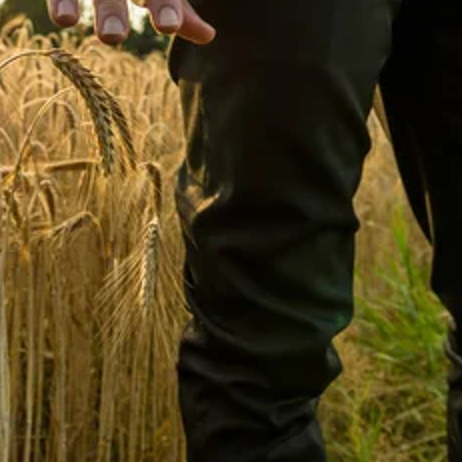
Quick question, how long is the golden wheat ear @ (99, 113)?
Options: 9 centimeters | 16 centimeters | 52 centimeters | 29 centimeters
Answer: 9 centimeters
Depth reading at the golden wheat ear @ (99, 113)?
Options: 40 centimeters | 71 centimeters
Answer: 71 centimeters
